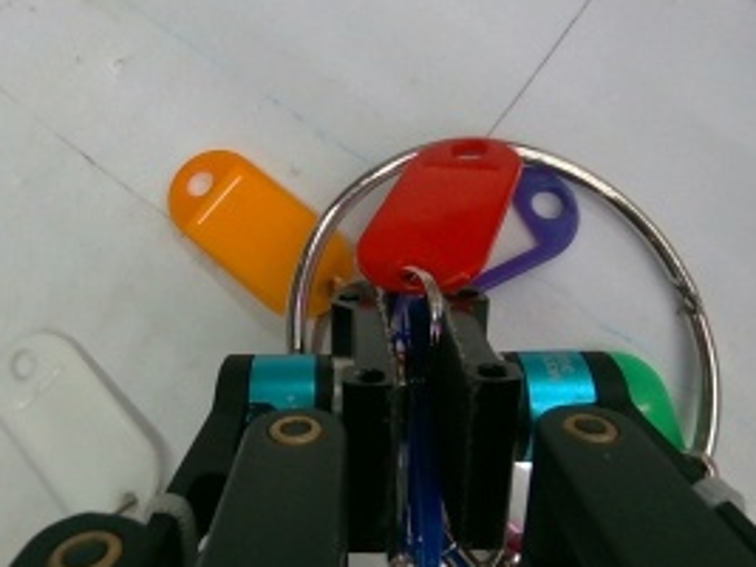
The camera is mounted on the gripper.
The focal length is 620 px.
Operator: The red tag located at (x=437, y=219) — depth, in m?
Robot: Approx. 0.09 m
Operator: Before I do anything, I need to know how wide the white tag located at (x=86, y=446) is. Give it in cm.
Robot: Approx. 2 cm
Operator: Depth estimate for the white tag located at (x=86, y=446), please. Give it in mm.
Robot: Approx. 133 mm
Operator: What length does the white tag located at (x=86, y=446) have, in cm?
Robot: Approx. 4 cm
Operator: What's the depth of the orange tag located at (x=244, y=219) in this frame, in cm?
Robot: Approx. 14 cm
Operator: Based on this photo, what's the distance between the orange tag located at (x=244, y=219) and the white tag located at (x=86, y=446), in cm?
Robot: Approx. 6 cm
